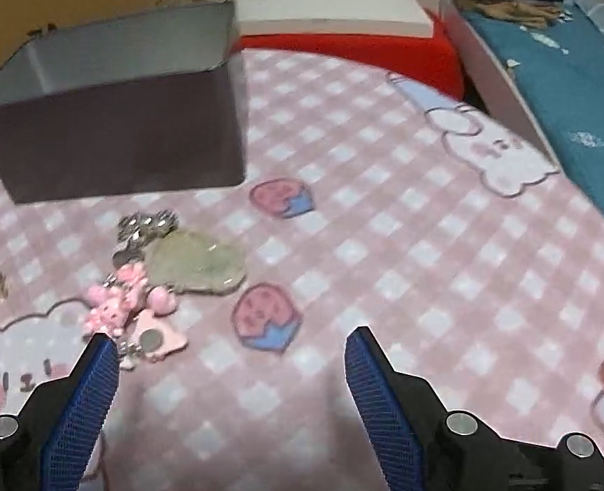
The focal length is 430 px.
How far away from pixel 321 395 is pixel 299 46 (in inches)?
46.05

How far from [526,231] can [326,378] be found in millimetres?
128

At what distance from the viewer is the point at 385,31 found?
115.0cm

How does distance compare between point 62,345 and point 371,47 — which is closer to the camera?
point 62,345

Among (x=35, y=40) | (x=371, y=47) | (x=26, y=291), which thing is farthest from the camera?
(x=371, y=47)

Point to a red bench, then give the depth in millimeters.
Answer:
(375, 40), 1134 millimeters

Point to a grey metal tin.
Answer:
(124, 134)

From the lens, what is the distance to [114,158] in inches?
7.90

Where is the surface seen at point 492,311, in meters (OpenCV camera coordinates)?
(0.084, 0.028, 0.174)

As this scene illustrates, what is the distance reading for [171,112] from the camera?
0.605 ft

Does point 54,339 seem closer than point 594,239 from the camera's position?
Yes

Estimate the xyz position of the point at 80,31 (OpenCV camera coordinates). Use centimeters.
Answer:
(-13.8, -14.0, 22.8)

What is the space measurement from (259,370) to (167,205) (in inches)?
4.08

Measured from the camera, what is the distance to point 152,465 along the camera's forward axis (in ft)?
0.440

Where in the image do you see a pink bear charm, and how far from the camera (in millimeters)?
(117, 306), 169 millimeters

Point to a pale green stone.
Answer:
(197, 264)

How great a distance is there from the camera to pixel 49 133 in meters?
0.184

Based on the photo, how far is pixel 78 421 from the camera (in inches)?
3.09

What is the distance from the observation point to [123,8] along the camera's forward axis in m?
0.700

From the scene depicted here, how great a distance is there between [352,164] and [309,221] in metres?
0.049

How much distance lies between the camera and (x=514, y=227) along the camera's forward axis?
20.4 cm
